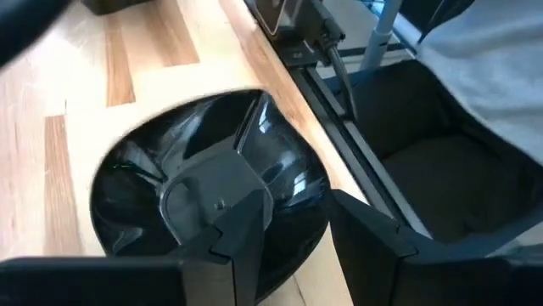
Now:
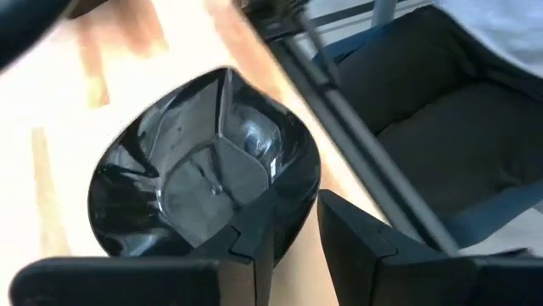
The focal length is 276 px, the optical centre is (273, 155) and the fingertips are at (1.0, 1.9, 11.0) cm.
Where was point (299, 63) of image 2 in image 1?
[322, 93]
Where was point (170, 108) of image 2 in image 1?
[194, 116]
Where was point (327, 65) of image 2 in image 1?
[350, 99]
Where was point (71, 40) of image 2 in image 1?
[98, 35]
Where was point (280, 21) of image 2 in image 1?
[303, 52]
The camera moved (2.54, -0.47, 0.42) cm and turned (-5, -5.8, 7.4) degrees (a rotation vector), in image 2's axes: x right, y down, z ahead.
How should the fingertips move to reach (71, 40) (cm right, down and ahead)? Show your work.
Match in image 1: (98, 35)
Lens distortion: small
With the camera's turn undone = (98, 35) rotated by (5, 5.8, -7.4) degrees = (114, 35)
Shift in x = 114 - 71 = 43 px
Pixels from centre = 114 - 273 = -159 px
Depth = (focal length × move right - pixels from centre × move ahead) / shift = (276 × 2.54 - (-159) × 0.42) / 43 = (701.04 - (-66.78)) / 43 = 767.82 / 43 = 17.9 cm
Right of the camera ≈ -13.3 cm
Down from the camera ≈ -7.6 cm
Offset = (right, down, depth) - fingertips = (-13.3, -7.6, 17.9) - (1.0, 1.9, 11.0) = (-14.3, -9.5, 6.9) cm
If I closed now, would that point be between the fingertips? no
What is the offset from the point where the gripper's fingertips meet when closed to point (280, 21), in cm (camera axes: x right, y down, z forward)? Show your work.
Match in image 1: (303, 52)
Lens distortion: small
With the camera's turn undone = (303, 52) rotated by (5, 5.8, -7.4) degrees = (317, 17)
Shift in x = 317 - 280 = 37 px
Pixels from centre = 317 - 273 = 44 px
Depth = (focal length × move right - pixels from centre × move ahead) / shift = (276 × 2.54 - 44 × 0.42) / 37 = (701.04 - 18.48) / 37 = 682.56 / 37 = 18.4 cm
Right of the camera = (x - centre x) × depth / focal length = (280 - 273) × 18.4 / 276 = 0.5 cm
Down from the camera = (y - centre y) × depth / focal length = (21 - 155) × 18.4 / 276 = -8.9 cm
Offset = (right, down, depth) - fingertips = (0.5, -8.9, 18.4) - (1.0, 1.9, 11.0) = (-0.5, -10.8, 7.4) cm
If I closed now, would that point be between the fingertips? no
